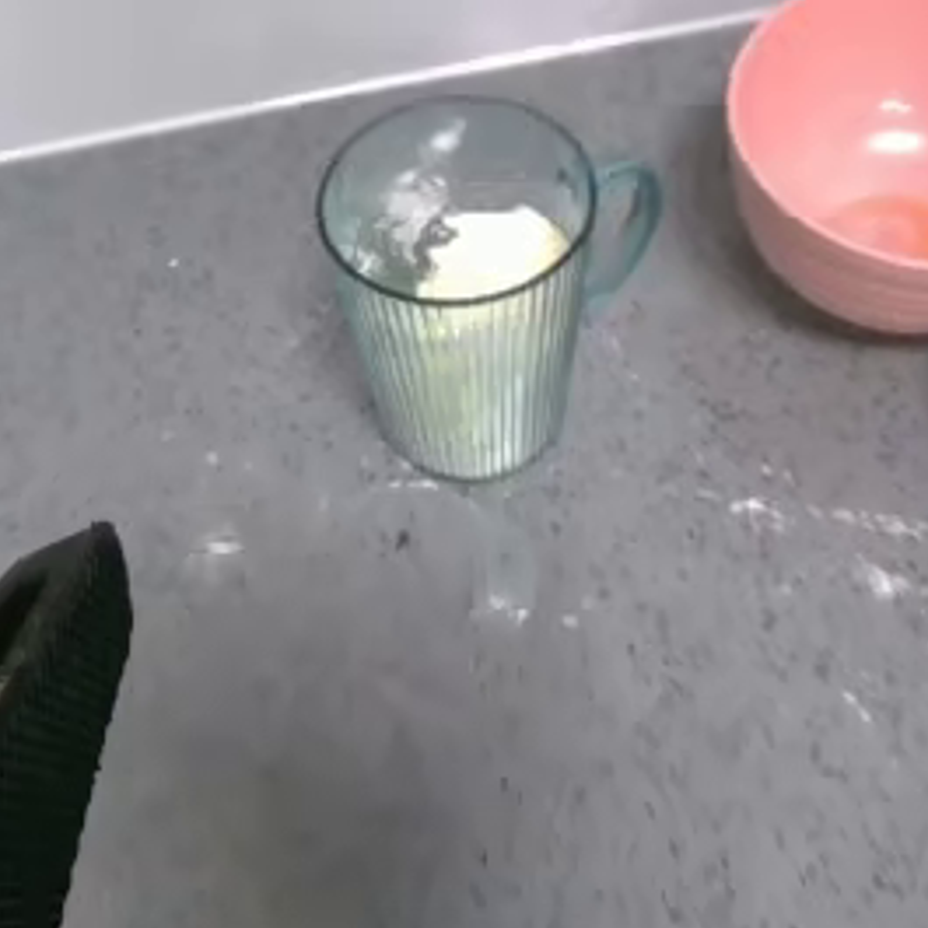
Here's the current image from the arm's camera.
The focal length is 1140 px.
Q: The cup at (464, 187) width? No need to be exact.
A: 9 centimetres.
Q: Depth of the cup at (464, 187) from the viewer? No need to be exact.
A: 37 centimetres.
